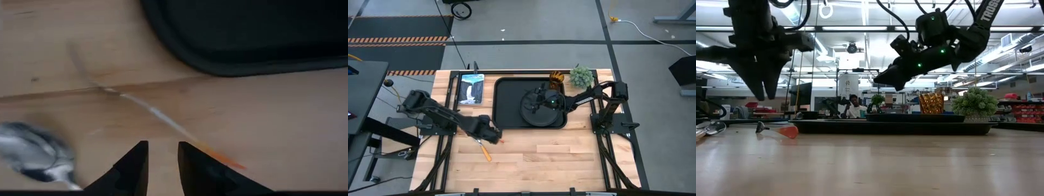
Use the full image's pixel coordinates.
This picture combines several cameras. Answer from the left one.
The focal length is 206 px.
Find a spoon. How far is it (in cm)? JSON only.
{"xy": [31, 152], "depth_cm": 15.2}
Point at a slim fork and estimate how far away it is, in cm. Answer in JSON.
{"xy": [164, 119], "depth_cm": 17.0}
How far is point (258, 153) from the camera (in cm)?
19.0
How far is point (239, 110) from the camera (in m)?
0.18
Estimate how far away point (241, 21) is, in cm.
16.3
